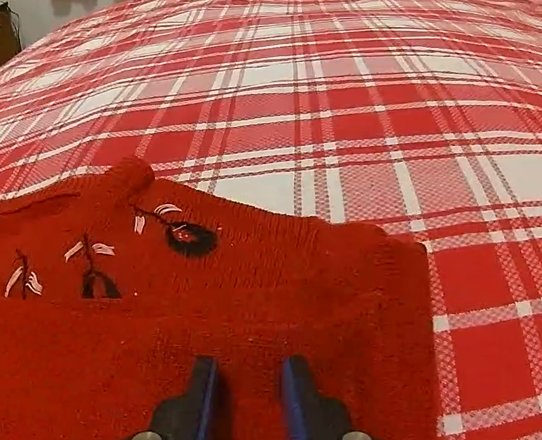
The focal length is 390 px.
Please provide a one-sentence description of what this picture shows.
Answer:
A red knitted garment with dark and pale decorative details lies partly folded on a red and white plaid cloth, with two dark gripper fingers at the lower edge of the view.
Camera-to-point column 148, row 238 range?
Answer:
Point column 148, row 238 sits about 17.7 cm away.
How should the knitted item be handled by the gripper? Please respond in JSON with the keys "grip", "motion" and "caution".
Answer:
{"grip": "gentle pinch on the fabric edge", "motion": "slow and smooth", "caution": "avoid snagging the knit or pulling on the decorations"}
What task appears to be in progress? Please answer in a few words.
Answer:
Folding a piece of clothing
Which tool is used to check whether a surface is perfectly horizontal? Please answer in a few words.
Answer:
A spirit level
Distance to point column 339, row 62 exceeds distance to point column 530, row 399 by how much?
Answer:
The gap is 22.3 cm.
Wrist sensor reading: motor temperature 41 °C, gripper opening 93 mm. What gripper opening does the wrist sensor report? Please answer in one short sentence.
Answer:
The reported gripper opening is 93 mm.
